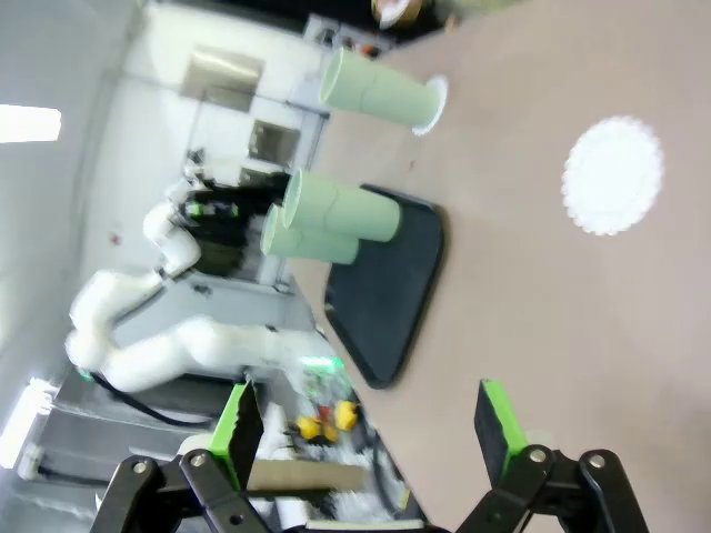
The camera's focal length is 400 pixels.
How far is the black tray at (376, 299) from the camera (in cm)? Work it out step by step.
Physical size: about 26.2 cm
Edge pixels: (352, 358), (412, 198)
Apparent size = sqrt((412 - 352)^2 + (358 - 198)^2) = 171 px
Depth = focal length * physical size / apparent size = 400 * 26.2 / 171 = 61.3 cm
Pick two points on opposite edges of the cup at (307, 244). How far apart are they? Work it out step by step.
Physical size: about 17.2 cm
Edge pixels: (264, 227), (351, 262)
Apparent size = sqrt((351 - 264)^2 + (262 - 227)^2) = 94 px
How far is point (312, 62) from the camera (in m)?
3.941
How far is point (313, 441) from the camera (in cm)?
98.0
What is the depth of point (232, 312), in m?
4.443
